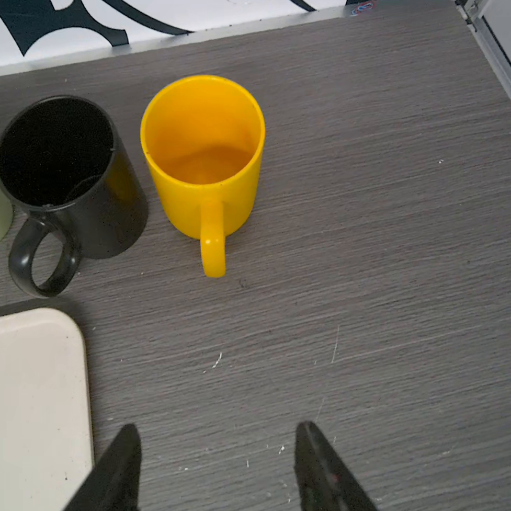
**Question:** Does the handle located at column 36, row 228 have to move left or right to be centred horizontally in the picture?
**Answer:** right

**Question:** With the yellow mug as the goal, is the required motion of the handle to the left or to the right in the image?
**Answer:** right

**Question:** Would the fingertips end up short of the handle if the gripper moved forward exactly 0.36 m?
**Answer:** no

